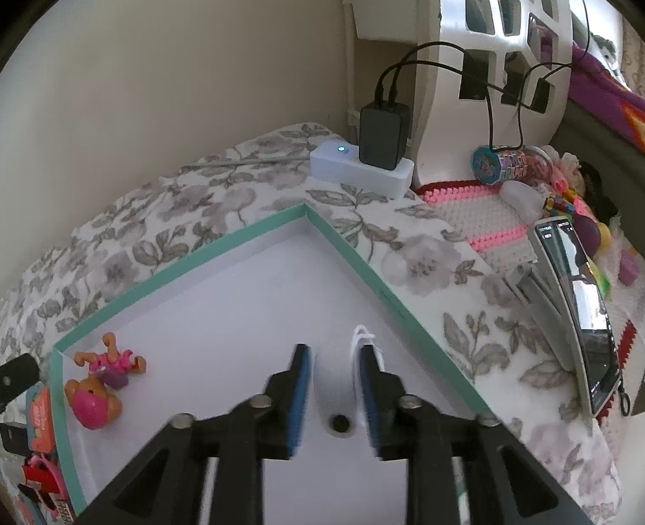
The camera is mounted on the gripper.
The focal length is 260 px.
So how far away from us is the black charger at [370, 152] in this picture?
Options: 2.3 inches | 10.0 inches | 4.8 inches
10.0 inches
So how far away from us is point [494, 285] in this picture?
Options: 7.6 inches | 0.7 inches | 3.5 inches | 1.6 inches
7.6 inches
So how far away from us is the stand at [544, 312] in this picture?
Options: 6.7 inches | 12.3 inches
6.7 inches
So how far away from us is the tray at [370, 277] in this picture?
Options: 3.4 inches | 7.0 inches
7.0 inches
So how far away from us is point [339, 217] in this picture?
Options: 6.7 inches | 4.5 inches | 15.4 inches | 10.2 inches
10.2 inches
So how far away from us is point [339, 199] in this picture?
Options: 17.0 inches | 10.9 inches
10.9 inches
